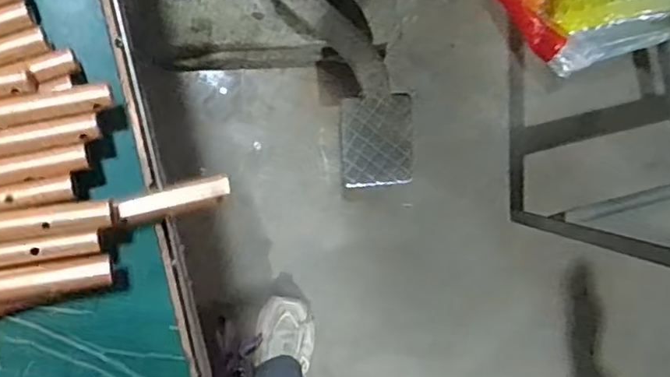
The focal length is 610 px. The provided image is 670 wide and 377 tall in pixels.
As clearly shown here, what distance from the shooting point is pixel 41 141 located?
0.347 metres

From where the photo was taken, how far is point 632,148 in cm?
120.7

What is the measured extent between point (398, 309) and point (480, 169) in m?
0.315

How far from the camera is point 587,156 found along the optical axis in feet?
4.011

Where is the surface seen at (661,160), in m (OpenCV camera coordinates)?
(0.615, -0.053, 1.184)

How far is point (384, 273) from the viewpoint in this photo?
1183mm

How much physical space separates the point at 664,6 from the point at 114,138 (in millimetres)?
1035

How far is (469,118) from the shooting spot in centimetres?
119.3

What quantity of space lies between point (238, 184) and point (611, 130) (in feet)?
2.420

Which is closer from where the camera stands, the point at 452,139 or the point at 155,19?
the point at 155,19

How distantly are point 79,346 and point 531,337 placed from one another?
105.8 cm

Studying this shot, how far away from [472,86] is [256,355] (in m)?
0.649

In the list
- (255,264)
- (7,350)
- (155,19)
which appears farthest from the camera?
(255,264)

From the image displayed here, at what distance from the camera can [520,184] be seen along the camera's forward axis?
122.2 centimetres

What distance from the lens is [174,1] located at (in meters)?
0.994

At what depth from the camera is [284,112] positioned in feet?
3.729

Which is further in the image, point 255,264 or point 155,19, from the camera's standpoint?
point 255,264

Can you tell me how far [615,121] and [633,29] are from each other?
8.03 inches

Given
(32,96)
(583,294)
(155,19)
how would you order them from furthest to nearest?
(583,294), (155,19), (32,96)

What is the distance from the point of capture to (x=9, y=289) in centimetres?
34.6

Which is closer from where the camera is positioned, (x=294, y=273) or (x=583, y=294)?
(x=294, y=273)

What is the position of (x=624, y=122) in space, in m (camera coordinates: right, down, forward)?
(0.569, -0.130, 1.228)

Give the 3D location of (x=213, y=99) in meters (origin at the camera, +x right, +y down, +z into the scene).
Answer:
(-0.224, -0.164, 1.113)
